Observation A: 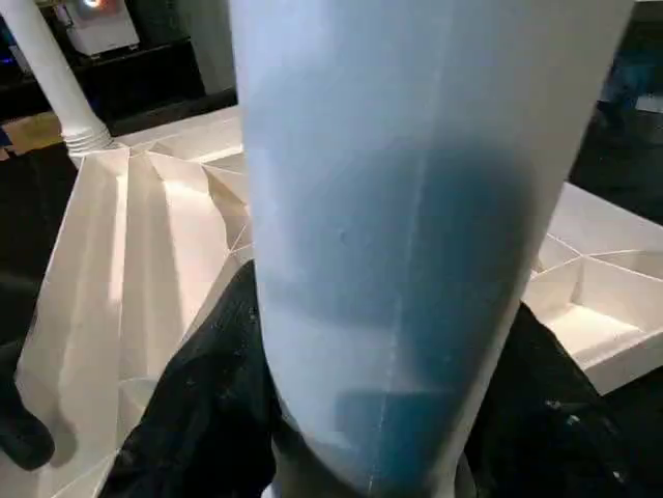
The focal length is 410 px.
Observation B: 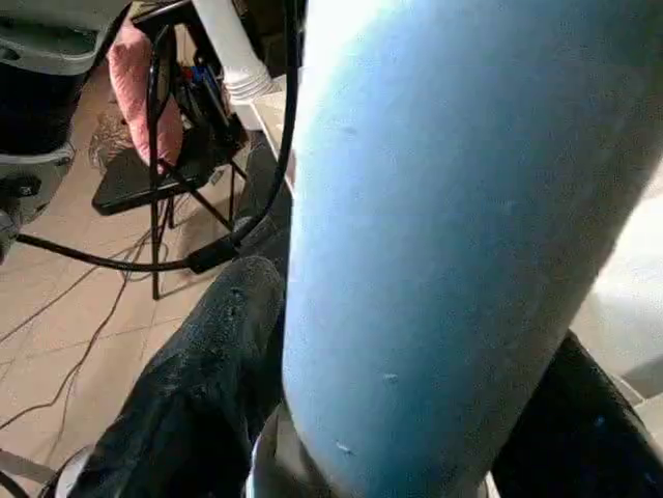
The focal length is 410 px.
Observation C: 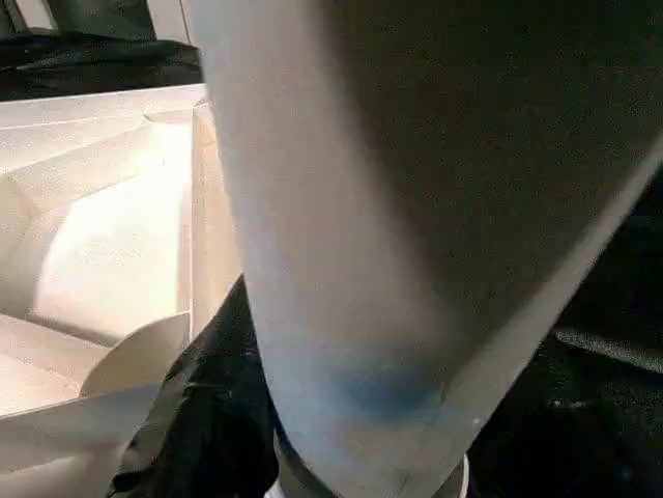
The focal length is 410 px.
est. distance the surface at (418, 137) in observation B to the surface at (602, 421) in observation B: 5 cm
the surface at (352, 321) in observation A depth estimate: 6 cm
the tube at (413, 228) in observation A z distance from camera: 5 cm
